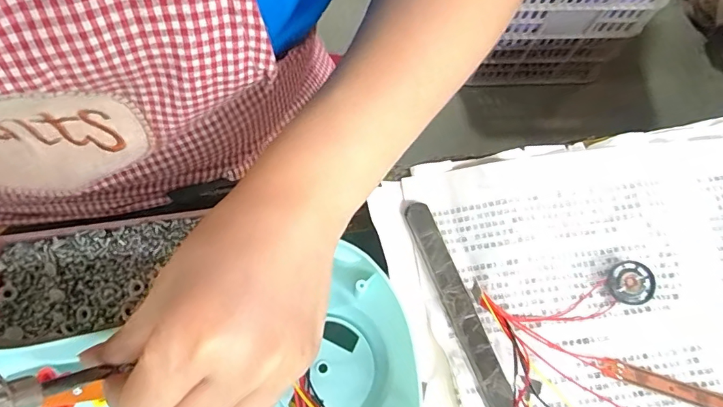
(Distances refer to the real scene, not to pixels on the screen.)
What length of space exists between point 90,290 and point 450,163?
255 mm

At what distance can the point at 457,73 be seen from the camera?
0.760ft

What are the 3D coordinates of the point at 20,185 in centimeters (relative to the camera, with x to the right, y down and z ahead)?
(-17.1, -0.9, 21.9)

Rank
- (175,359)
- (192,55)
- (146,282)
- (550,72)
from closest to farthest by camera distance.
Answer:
(175,359), (192,55), (146,282), (550,72)

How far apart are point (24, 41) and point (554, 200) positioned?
30.1cm

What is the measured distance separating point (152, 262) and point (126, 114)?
0.385ft

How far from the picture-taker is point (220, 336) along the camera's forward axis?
14.4 cm

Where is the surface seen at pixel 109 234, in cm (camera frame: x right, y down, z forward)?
(-16.4, 2.0, 28.4)

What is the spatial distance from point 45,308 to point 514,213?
30.6cm

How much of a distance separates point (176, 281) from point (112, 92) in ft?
0.26

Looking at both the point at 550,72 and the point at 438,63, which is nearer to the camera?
the point at 438,63

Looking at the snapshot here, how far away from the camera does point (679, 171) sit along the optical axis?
32.5 cm

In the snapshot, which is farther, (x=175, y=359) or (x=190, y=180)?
(x=190, y=180)

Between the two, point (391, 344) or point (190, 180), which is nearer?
point (391, 344)

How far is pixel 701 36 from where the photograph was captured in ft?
4.32

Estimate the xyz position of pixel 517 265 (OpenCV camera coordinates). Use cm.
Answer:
(10.3, 4.1, 30.0)

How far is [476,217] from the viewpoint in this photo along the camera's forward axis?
1.032ft

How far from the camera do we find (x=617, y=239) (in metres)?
0.31

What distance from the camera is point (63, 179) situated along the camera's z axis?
217 mm

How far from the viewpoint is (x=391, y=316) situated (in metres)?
0.22

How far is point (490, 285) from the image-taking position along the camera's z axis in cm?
30.0

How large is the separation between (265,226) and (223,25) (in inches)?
2.97

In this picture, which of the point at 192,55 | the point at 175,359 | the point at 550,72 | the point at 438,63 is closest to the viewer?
the point at 175,359
